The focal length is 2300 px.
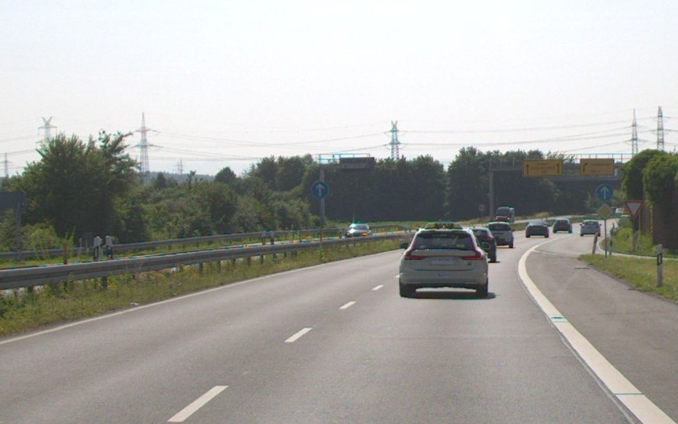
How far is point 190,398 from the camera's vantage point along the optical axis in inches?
805

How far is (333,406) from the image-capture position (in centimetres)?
1967

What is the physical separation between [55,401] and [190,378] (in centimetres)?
331

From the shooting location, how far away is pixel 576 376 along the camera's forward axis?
944 inches

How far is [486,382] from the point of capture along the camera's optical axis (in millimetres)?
22832

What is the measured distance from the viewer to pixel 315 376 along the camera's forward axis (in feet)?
78.2

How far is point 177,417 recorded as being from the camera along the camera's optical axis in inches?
736

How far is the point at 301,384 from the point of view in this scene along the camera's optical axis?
2258cm

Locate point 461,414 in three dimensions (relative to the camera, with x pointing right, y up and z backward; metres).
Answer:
(1.01, -1.67, -18.94)

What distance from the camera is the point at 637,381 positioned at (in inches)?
909

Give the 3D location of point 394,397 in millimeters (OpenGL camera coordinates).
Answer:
(500, -1654, -20633)

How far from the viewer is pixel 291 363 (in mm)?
26216

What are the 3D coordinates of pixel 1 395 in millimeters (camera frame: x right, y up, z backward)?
(-3083, -1665, -21140)
